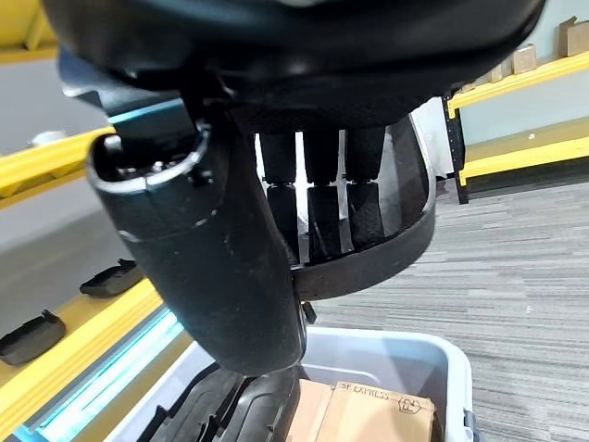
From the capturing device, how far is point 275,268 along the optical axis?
70 millimetres

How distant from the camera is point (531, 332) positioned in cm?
82.3

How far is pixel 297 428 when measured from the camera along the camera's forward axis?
0.41 m

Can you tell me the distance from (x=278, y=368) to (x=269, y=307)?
0.03m

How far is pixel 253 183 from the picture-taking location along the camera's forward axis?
0.205 feet

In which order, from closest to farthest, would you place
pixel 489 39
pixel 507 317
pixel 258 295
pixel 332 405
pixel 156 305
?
pixel 489 39
pixel 258 295
pixel 332 405
pixel 156 305
pixel 507 317

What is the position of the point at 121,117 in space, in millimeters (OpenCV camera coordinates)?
(-30, -18, 50)

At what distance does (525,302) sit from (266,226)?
119.6 centimetres

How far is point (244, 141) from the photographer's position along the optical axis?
0.06 m

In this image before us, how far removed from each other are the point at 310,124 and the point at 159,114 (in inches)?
1.41

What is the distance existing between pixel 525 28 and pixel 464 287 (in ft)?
4.21

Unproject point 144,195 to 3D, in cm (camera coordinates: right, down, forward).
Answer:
(-2.6, -0.4, 4.8)

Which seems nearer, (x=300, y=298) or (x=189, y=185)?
(x=189, y=185)

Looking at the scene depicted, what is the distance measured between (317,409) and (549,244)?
126.8cm

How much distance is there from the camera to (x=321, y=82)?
5.0cm

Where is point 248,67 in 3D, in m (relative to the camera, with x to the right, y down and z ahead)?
(-0.008, -0.026, 0.048)

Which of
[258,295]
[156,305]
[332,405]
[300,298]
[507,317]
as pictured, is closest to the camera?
[258,295]

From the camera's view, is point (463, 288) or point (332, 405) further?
point (463, 288)

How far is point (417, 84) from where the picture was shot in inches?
2.12

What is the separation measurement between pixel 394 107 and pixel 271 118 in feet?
0.09

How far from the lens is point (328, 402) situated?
1.386 feet

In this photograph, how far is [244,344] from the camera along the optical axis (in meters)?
0.07

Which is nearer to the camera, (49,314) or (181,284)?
(181,284)
